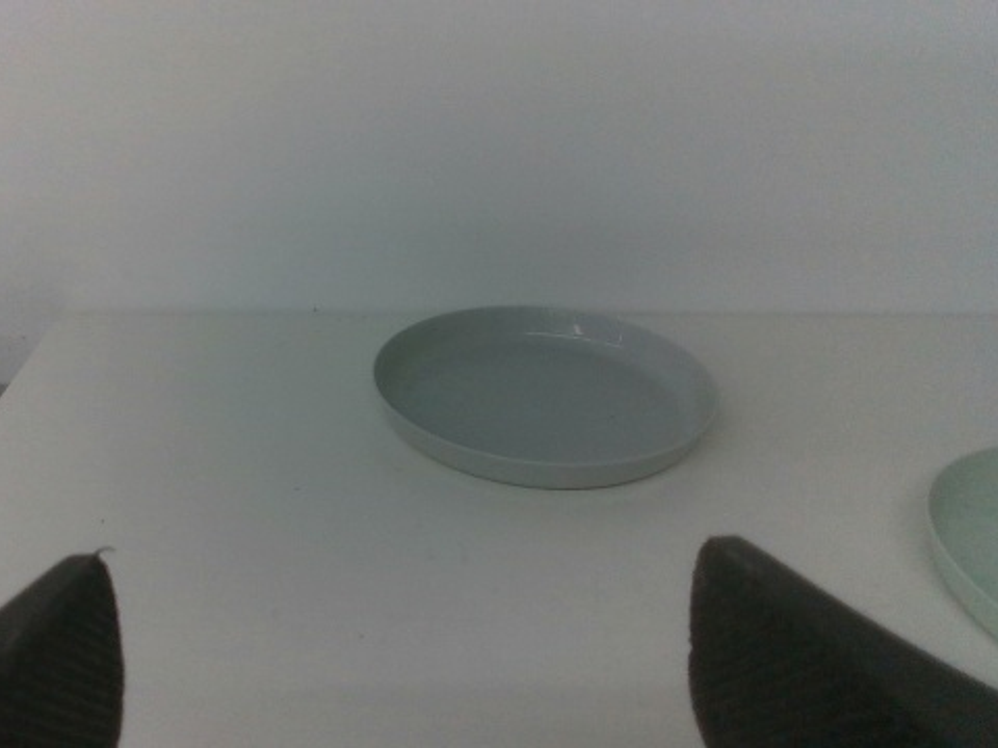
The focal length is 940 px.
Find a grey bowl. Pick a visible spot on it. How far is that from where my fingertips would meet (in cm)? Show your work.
Where the fingertips would meet: at (405, 619), depth ≈ 11.9 cm
Grey bowl: at (545, 391), depth ≈ 53.8 cm
Ahead = object depth - fingertip depth = 53.8 - 11.9 = 41.9 cm
Right of the fingertips ≈ 9.4 cm
Down from the fingertips ≈ -2.1 cm
Straight-line distance = √(ahead² + right² + down²) = √(41.9² + 9.4² + (-2.1)²) = 43.0 cm
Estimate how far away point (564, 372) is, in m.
0.558
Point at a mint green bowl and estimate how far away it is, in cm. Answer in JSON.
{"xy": [988, 549], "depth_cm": 41.2}
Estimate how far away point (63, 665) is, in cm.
10.0
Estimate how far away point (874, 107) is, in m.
0.592
